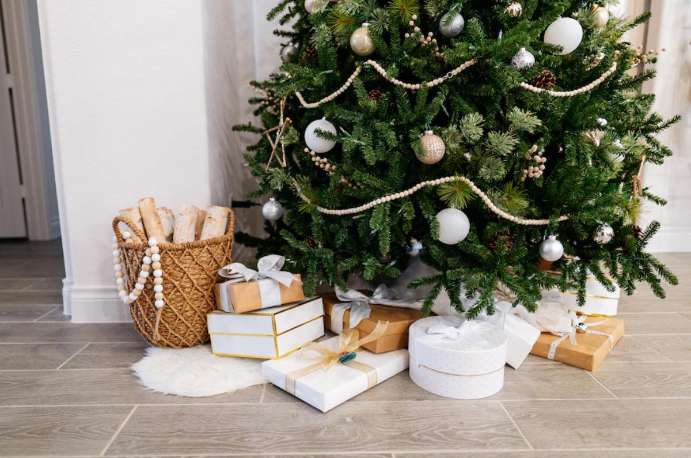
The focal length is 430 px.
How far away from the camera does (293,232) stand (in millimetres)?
1601

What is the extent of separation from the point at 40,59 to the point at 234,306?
122 inches

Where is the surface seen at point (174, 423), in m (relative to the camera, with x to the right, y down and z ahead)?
(-0.35, 0.40, 0.90)

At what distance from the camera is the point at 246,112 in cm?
197

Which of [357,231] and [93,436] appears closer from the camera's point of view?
[93,436]

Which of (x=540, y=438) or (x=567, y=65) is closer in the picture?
(x=540, y=438)

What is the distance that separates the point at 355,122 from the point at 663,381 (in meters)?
1.00

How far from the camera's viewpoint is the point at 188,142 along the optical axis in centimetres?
145

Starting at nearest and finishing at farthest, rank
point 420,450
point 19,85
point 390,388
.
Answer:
point 420,450, point 390,388, point 19,85

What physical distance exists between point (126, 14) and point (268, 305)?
3.37ft

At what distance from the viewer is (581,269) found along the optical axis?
3.74ft

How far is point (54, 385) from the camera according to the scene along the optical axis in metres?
1.06

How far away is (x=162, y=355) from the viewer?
1190 mm

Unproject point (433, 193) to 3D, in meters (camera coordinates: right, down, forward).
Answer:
(0.24, -0.09, 1.15)

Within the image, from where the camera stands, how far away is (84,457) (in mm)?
803

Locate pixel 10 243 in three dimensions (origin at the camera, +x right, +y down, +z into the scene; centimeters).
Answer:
(-234, 10, 302)

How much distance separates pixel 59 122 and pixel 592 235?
165cm

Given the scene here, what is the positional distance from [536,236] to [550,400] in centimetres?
42

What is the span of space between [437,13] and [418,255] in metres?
0.70

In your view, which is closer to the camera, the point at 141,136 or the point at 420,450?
the point at 420,450

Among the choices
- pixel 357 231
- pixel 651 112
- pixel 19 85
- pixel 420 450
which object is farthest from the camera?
pixel 19 85

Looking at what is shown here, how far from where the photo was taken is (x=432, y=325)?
108 cm

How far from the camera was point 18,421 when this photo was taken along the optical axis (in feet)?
3.00
